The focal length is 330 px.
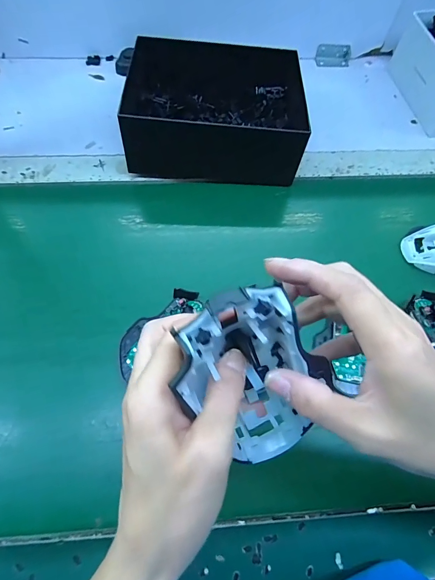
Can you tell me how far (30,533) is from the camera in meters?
0.30

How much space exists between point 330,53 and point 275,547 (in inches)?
29.49

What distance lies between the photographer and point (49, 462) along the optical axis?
327 mm

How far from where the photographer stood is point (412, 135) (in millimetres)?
533

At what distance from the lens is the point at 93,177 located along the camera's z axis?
0.47 metres

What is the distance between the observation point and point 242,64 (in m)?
0.49

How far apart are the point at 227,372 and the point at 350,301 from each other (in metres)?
0.07

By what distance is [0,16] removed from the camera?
23.31 inches

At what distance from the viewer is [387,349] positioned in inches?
6.03

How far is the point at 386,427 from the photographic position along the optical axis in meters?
0.16

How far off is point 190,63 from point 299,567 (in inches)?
24.16

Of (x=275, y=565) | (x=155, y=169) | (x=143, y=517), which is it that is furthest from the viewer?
(x=155, y=169)

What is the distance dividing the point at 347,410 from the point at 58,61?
708 mm

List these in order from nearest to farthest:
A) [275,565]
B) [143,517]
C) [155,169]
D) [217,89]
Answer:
[143,517]
[275,565]
[155,169]
[217,89]

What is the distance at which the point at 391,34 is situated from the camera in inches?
23.14

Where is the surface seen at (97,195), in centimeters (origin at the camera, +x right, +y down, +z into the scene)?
(-17.7, -13.8, 49.2)

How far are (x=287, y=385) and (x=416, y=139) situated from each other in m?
0.54

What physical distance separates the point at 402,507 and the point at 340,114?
0.55m

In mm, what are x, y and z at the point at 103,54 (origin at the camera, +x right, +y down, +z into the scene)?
(-201, -414, 588)

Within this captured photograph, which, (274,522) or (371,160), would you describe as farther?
(371,160)

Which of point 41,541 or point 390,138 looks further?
point 390,138

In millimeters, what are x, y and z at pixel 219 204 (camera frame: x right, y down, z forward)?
(3, -127, 496)

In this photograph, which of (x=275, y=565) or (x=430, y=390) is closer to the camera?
(x=430, y=390)
